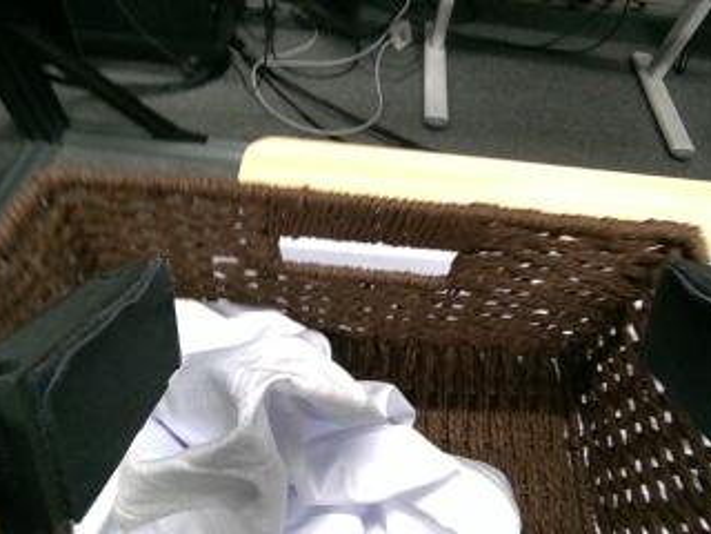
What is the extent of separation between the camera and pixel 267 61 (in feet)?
4.884

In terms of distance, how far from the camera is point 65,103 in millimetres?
1306

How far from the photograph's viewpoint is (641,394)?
205 millimetres

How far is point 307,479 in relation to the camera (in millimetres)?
173

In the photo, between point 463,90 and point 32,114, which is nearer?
point 32,114

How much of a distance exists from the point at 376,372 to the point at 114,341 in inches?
8.17

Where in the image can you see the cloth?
(296,443)

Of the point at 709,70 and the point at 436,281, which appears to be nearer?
the point at 436,281

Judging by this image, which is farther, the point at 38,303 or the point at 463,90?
the point at 463,90

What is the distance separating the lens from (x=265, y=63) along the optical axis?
146.9 centimetres

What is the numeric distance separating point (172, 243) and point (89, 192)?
0.038 m

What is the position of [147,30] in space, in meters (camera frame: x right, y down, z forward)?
(-0.534, -0.611, 1.261)

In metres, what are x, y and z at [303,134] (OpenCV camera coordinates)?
(-0.140, -0.360, 1.320)

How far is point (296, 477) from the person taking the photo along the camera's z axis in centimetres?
16.9

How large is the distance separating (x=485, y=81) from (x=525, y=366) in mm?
1446

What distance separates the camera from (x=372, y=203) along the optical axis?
0.617 feet

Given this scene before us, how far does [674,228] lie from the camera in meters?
0.192

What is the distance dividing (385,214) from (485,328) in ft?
0.338
